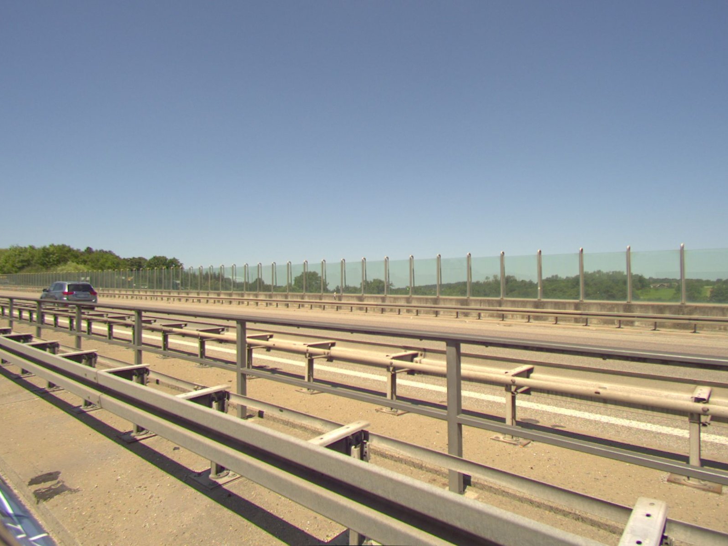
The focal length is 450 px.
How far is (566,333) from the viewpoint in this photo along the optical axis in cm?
1853

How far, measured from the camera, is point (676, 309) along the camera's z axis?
62.8 feet

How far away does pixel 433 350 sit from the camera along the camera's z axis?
37.3ft

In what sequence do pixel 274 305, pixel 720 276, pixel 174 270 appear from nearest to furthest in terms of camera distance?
pixel 720 276 → pixel 274 305 → pixel 174 270

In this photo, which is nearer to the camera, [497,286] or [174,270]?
[497,286]

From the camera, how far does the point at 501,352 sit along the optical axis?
442 inches

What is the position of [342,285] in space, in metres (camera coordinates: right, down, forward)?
(-1.54, 0.82, 32.14)

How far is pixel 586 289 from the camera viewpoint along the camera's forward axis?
859 inches

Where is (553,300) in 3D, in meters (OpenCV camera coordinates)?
(9.41, 1.30, 22.67)

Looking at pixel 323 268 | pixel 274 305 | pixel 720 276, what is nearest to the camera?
pixel 720 276

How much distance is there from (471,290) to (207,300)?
26115 millimetres

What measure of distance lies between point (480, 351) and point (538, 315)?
11.6 metres

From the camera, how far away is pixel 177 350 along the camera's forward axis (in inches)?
374

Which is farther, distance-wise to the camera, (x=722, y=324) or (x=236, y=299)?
(x=236, y=299)

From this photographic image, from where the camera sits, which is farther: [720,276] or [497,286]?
[497,286]

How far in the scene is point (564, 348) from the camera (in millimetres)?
12561

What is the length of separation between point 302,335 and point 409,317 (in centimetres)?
1243

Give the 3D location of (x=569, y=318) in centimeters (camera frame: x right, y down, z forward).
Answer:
(987, 214, 2190)

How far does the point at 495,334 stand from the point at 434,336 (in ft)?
9.44

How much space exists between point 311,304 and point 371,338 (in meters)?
18.7

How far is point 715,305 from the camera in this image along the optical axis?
18.3 metres

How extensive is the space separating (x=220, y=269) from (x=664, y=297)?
35130 mm

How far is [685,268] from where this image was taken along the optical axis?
19.1m
